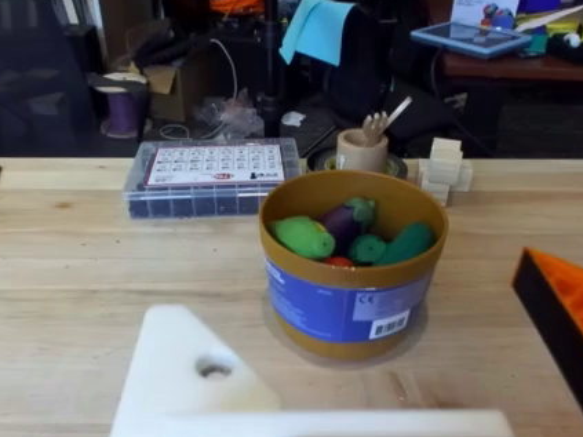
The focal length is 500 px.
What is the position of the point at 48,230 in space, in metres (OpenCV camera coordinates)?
(-0.254, 0.013, 0.521)

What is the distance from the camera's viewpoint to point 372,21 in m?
1.681

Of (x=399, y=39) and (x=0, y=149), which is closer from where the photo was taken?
(x=0, y=149)

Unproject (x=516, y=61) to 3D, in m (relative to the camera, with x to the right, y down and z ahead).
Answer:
(0.645, -0.451, 1.469)

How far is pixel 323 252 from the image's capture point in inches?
12.73

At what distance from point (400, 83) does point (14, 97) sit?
145.6cm

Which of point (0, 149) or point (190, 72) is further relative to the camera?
point (190, 72)

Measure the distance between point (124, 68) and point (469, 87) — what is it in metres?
2.187

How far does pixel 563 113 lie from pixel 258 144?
311.4cm

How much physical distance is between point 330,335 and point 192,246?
0.204 meters

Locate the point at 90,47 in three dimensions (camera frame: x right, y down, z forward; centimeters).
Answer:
(-120.9, -102.4, 302.6)

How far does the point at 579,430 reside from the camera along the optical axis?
12.85 inches

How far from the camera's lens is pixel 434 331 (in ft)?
1.319

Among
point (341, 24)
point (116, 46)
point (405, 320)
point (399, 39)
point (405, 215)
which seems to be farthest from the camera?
point (116, 46)

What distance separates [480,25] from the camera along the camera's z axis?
168.4cm

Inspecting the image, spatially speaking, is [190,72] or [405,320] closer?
[405,320]

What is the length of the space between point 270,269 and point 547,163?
0.478m

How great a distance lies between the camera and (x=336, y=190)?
432 millimetres

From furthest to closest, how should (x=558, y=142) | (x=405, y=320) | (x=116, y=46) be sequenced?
(x=116, y=46) → (x=558, y=142) → (x=405, y=320)

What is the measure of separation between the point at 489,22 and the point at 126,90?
54.17 inches

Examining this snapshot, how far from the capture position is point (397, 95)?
6.765ft

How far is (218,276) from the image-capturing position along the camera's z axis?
46.0 cm

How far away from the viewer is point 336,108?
6.459 feet
